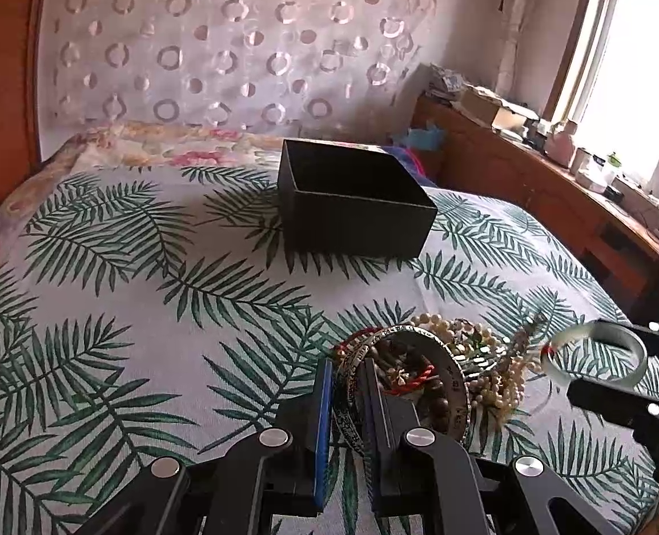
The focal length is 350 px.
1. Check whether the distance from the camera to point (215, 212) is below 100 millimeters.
no
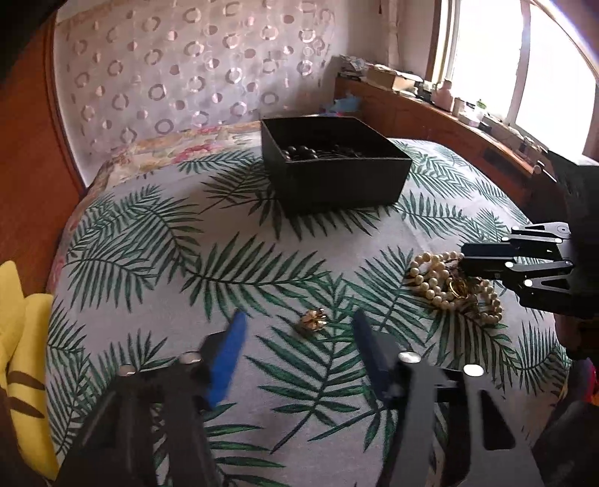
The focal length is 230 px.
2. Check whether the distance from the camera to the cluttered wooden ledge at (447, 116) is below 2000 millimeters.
yes
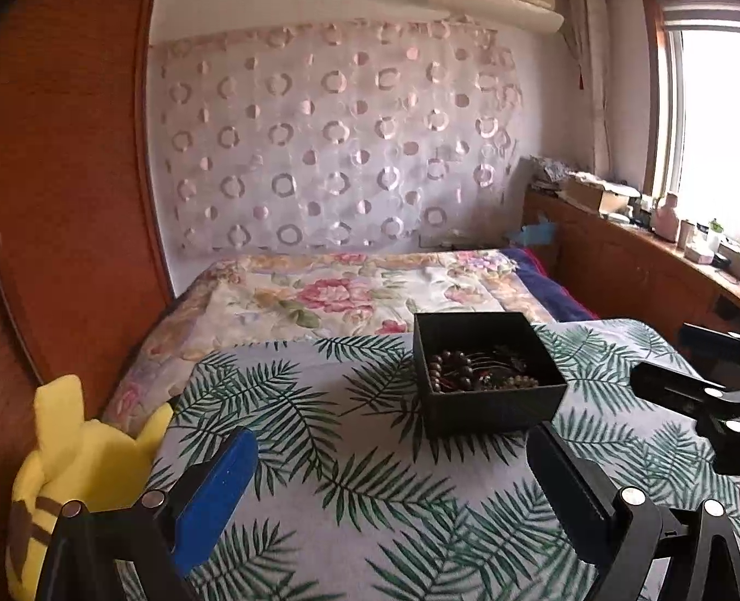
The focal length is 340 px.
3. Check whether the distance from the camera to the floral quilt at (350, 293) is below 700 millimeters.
no
